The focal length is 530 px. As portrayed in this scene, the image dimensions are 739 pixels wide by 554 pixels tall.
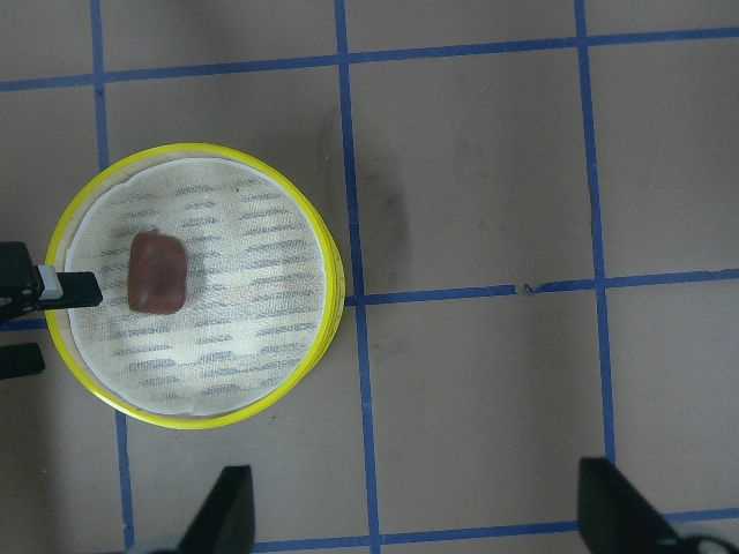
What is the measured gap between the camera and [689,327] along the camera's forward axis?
0.526 meters

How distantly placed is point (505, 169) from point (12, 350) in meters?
0.437

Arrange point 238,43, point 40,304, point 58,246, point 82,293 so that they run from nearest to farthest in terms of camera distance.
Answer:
point 40,304, point 82,293, point 58,246, point 238,43

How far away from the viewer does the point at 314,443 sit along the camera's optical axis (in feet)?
1.728

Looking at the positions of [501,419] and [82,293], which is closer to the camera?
[82,293]

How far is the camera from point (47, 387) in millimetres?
526

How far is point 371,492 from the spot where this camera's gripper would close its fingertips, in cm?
40.0

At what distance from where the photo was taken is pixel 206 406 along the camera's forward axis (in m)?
0.427

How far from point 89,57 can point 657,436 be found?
26.57 inches

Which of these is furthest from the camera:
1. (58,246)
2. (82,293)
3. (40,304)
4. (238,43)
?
(238,43)

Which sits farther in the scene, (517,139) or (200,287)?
(517,139)

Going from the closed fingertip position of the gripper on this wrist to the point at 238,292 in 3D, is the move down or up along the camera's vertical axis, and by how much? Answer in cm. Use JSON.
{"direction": "up", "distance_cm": 4.4}

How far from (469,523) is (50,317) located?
1.376 feet

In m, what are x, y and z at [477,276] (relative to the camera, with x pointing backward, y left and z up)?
(-0.525, -0.099, -0.003)

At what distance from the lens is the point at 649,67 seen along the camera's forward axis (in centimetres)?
52.3

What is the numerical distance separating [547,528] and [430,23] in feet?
1.677

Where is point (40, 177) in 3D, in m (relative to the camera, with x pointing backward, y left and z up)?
(-0.524, 0.331, 0.095)

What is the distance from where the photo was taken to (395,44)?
0.523 m

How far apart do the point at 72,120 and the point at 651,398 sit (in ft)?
2.082

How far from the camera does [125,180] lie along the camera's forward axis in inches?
16.62

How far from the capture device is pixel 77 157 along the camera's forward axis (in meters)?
0.524

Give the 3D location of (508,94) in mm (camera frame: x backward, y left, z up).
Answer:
(-524, -130, 176)

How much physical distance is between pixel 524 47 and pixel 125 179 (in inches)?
15.27

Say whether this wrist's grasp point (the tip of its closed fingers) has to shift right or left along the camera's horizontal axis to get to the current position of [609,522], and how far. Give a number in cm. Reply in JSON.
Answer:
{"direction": "right", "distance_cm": 4.4}

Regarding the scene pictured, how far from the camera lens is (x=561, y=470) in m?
0.527

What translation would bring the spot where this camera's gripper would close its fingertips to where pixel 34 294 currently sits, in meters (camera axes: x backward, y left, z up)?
(-0.126, 0.195, 0.049)
